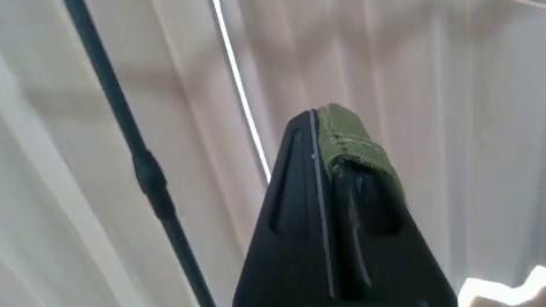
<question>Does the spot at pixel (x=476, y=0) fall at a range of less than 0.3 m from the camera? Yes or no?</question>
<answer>No</answer>
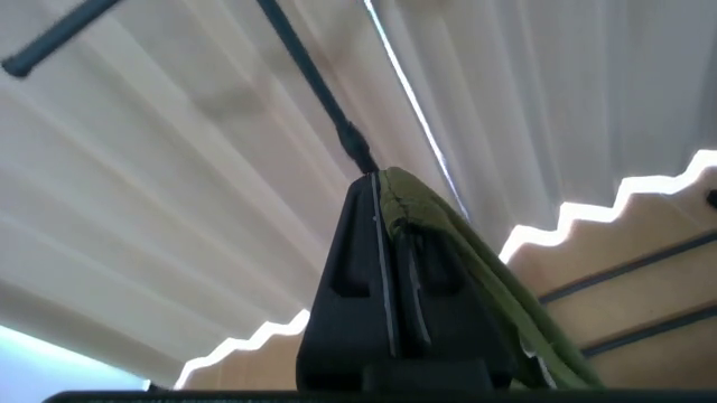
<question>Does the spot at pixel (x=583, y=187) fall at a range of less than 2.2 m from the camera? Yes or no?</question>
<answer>Yes</answer>
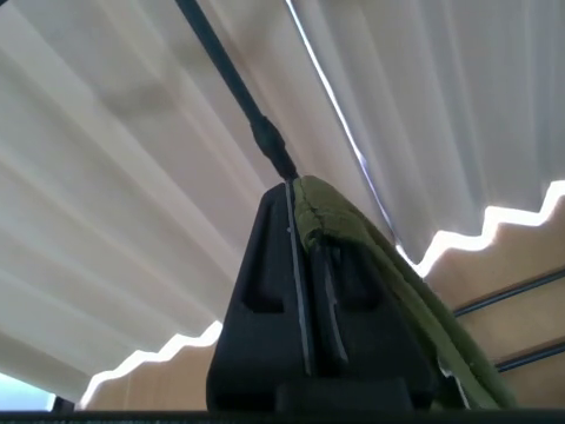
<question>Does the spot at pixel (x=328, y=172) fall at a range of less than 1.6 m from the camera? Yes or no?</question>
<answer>Yes</answer>
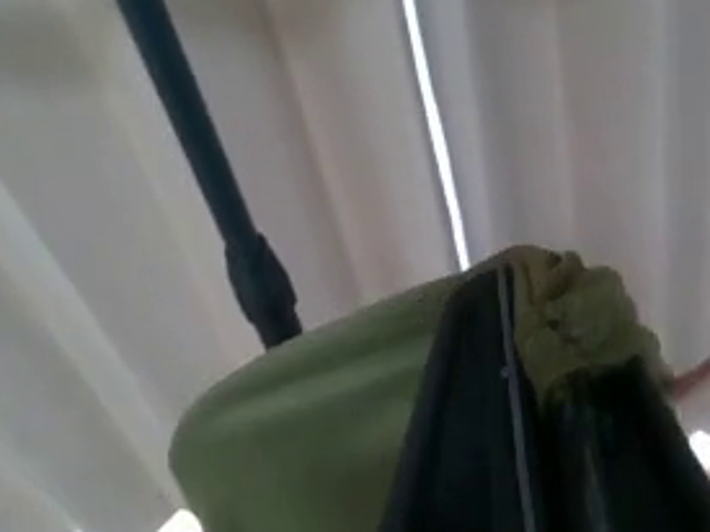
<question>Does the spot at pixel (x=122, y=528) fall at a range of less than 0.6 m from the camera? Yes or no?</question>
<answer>No</answer>
